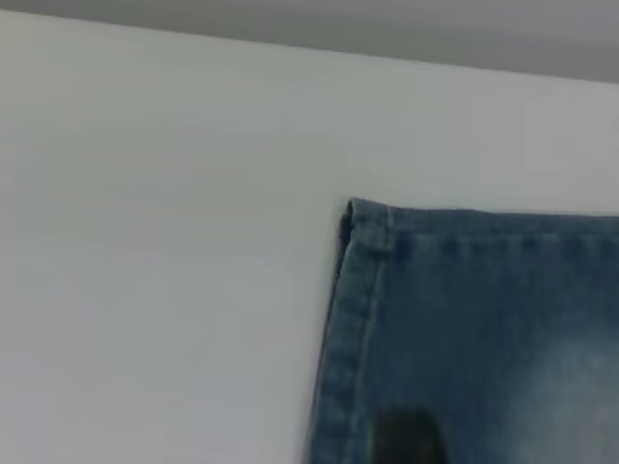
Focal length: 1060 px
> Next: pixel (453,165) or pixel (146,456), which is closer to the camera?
pixel (146,456)
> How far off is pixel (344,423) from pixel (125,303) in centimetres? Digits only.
10.6
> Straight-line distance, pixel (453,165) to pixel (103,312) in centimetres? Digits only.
18.0
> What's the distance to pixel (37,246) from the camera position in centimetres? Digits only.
45.6
